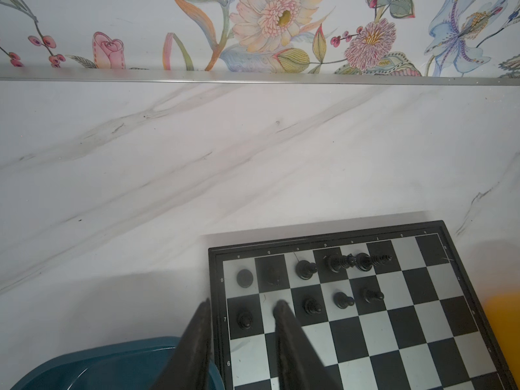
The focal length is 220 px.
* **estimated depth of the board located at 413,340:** 23.9 cm.
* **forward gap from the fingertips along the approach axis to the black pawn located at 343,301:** 9.7 cm.
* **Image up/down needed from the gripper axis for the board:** Down.
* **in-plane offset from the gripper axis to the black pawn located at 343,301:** Right 10.8 cm, then down 11.7 cm.
